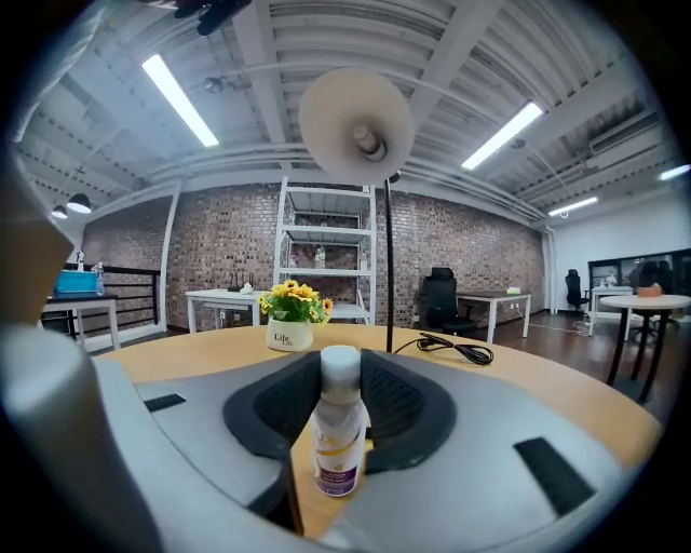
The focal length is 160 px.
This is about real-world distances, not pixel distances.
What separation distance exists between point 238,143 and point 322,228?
220.3 cm

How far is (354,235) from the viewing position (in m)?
1.772

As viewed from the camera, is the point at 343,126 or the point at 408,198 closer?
the point at 343,126

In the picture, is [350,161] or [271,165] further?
[271,165]

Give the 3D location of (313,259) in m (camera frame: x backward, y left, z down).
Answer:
(-2.197, 0.385, -0.141)

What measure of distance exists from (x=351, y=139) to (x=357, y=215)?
2.176m

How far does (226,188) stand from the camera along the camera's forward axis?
2.172m

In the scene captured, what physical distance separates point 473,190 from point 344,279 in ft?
9.154

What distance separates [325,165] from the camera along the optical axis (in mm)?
217

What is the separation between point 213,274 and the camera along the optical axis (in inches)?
81.12

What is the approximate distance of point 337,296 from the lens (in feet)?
7.190

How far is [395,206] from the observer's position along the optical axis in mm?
2407

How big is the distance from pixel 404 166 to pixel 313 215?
1.511 m

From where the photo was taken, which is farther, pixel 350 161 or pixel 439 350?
pixel 439 350

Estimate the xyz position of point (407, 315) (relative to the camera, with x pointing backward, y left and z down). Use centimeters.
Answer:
(-227.1, -97.4, 68.1)

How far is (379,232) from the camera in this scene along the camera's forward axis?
7.666 ft

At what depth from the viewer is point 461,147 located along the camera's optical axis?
1837 millimetres
